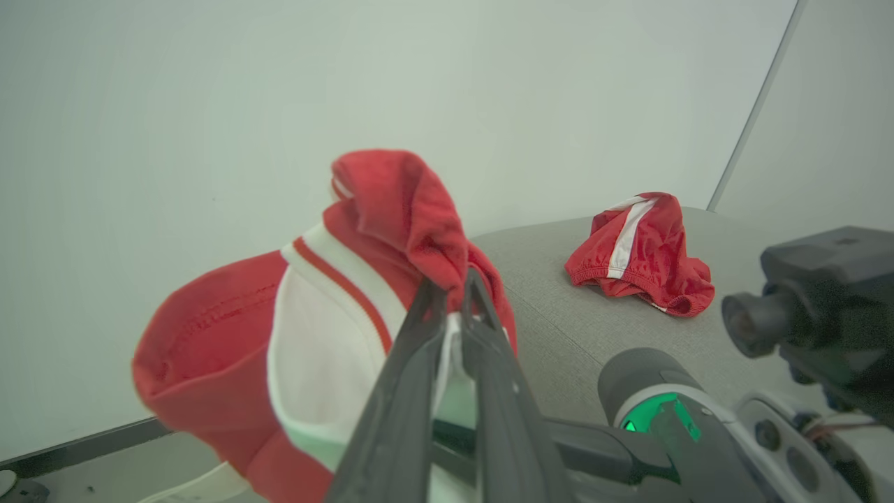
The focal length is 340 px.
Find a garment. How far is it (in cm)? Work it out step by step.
Location: (631, 259)
Edges: (591, 230), (707, 265)
Size in pixels = sqrt((707 - 591)^2 + (265 - 230)^2) = 121 px
Real size ≈ 17.8 cm
Depth = focal length * real size / size in pixels = 340 * 17.8 / 121 = 50.0 cm
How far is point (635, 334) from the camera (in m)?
0.468
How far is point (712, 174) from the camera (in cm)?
119.5
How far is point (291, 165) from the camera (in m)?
0.504
